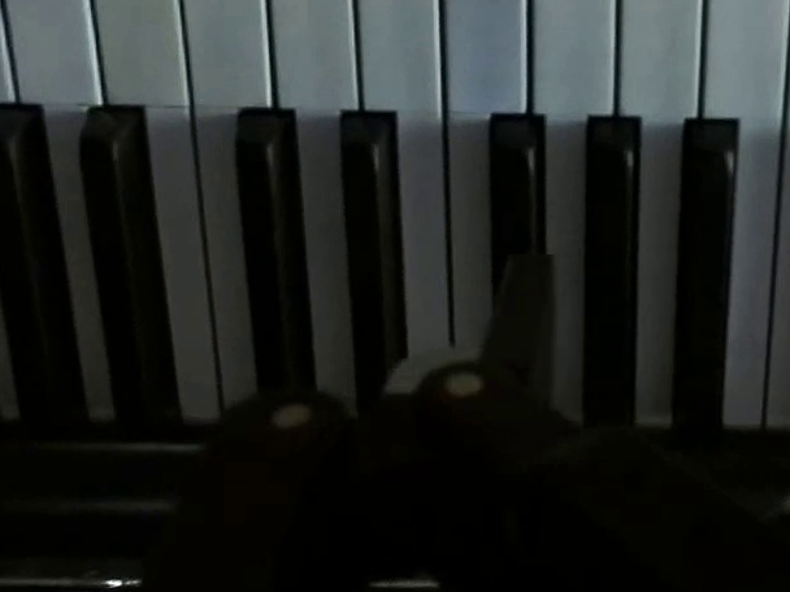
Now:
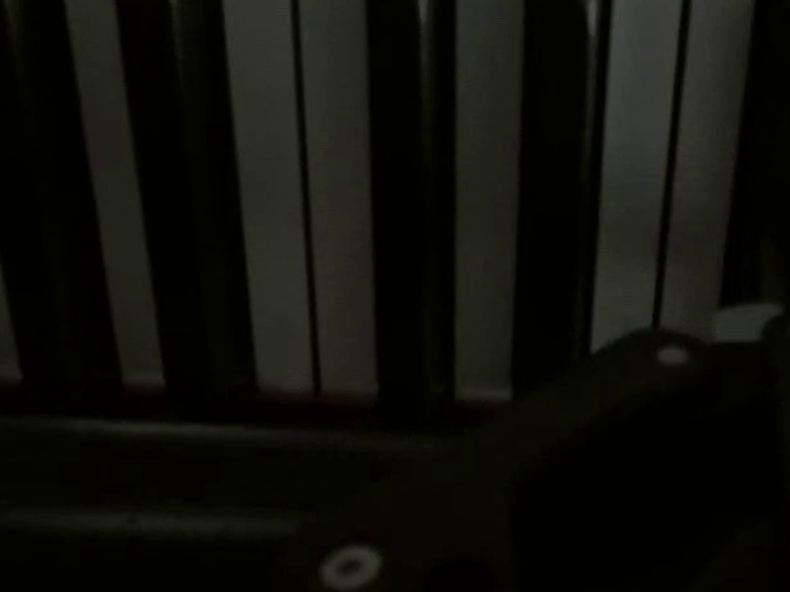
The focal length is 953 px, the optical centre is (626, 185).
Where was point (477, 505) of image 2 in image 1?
on the gripper
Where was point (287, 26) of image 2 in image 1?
[192, 172]
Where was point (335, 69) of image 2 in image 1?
[224, 198]
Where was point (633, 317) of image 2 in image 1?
[435, 357]
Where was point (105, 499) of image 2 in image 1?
[72, 491]
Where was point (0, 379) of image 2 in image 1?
[5, 418]
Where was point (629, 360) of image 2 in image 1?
on the gripper
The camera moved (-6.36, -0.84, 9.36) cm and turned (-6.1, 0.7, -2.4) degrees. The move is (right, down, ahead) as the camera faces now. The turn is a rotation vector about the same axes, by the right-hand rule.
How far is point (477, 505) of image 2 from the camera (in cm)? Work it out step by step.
In image 1: it moves with the camera, so can't triangulate
Estimated depth ≈ 9.3 cm
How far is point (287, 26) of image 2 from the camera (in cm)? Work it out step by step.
In image 1: (192, 172)
Lens distortion: small
Corrected for the turn = (192, 172) rotated by (6.1, -0.7, 2.4) degrees = (177, 51)
Shift in x = 177 - 287 = -110 px
Pixels from centre = 177 - 626 = -449 px
Depth = (focal length * move right - pixels from centre * move ahead) / shift = (953 * (-6.36) - (-449) * 9.36) / (-110) = (-6061.08 - (-4202.64)) / (-110) = -1858.44 / (-110) = 16.9 cm
